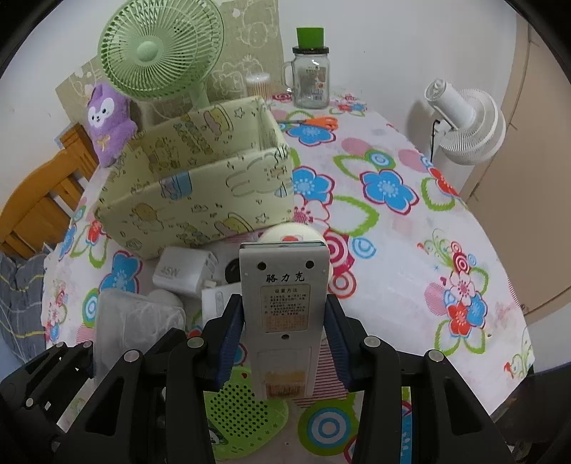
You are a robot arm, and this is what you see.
camera-to-point at (342, 343) distance: 7.9 cm
the point at (291, 256) z-depth: 10.1 cm
which nearer the point at (191, 220) vs the point at (429, 143): the point at (191, 220)
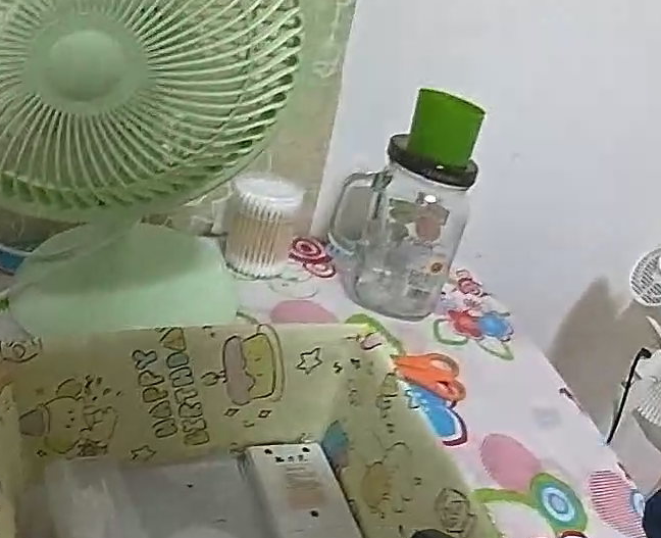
camera-to-point at (436, 223) distance: 48.9 cm
the point at (548, 320) z-depth: 86.9 cm
which nearer the point at (227, 43) vs the point at (445, 374): the point at (227, 43)
